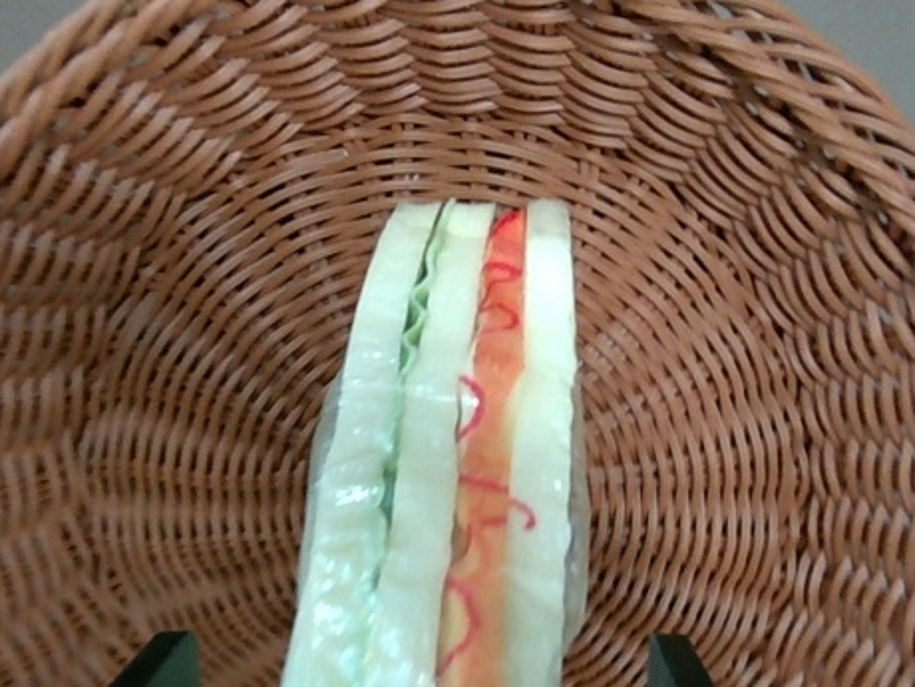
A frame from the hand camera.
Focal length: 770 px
Input: If the basket located at x=798, y=309 were slid to the sandwich located at x=442, y=588, which way would it move in the image, down or up?
Output: Down
Input: Is the basket located at x=798, y=309 positioned on the right or on the left of the sandwich located at x=442, y=588, as seen in the image?
Output: Right
Input: Would a 100 mm advance along the gripper axis move the fingertips beyond the level of the basket located at x=798, y=309?
Output: Yep
